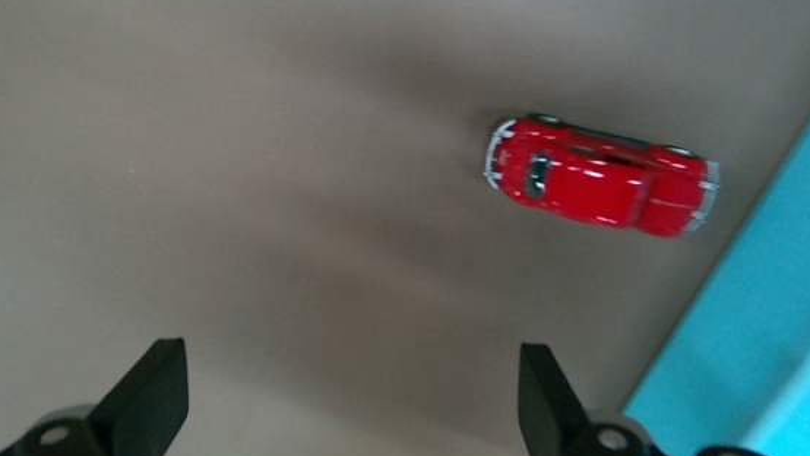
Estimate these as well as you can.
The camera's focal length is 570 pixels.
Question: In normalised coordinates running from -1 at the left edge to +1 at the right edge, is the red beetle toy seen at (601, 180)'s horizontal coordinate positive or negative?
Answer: positive

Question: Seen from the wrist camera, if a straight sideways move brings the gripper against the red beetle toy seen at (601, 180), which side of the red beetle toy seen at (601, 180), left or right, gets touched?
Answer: left

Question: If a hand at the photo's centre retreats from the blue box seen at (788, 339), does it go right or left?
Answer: left

